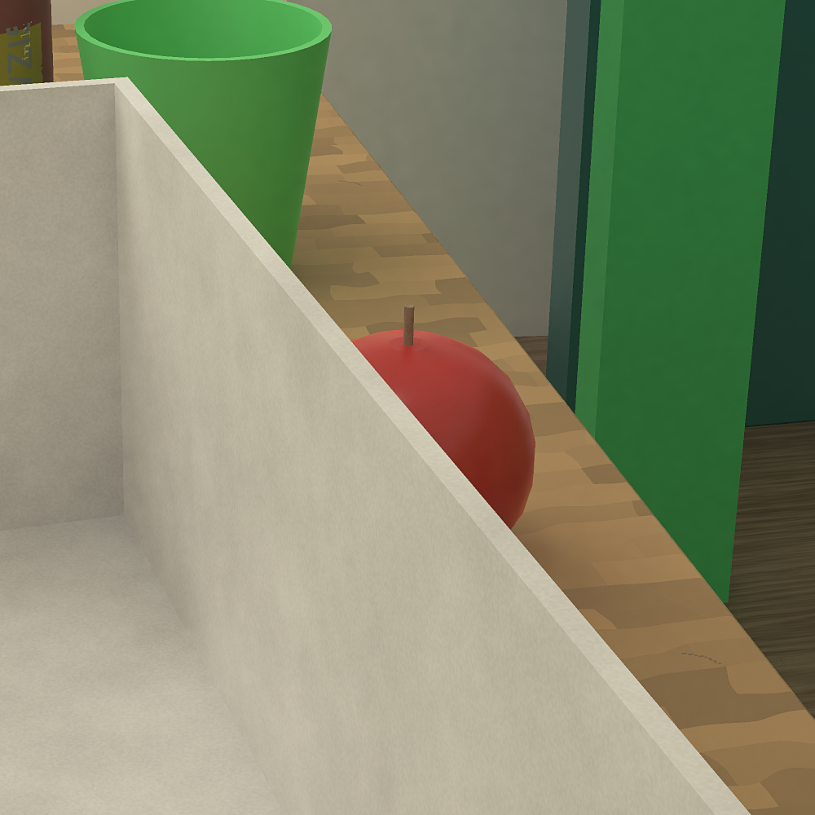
range to the surface at [171, 748] (cm) = 52.3
the surface at [41, 150] camera distance (cm) = 57.7
the surface at [323, 140] distance from viewpoint (cm) = 92.9
the surface at [171, 748] to the surface at [125, 641] straight line (cm) = 4.8
lens-to-surface at [314, 406] distance (cm) = 44.5
camera range to the surface at [125, 641] (cm) = 56.5
